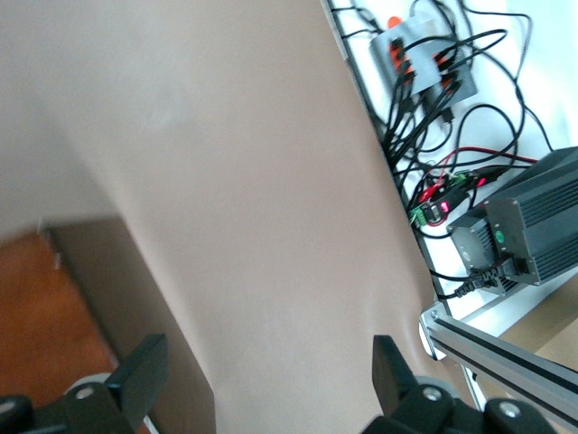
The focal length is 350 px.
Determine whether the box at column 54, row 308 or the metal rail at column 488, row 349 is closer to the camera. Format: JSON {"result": "box"}
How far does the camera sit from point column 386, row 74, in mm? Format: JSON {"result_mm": 496}
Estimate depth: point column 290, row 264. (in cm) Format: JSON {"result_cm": 47.3}
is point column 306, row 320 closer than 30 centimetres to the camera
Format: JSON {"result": false}
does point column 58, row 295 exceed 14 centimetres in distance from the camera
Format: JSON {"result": true}
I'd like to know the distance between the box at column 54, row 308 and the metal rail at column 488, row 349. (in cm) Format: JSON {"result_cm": 45.1}
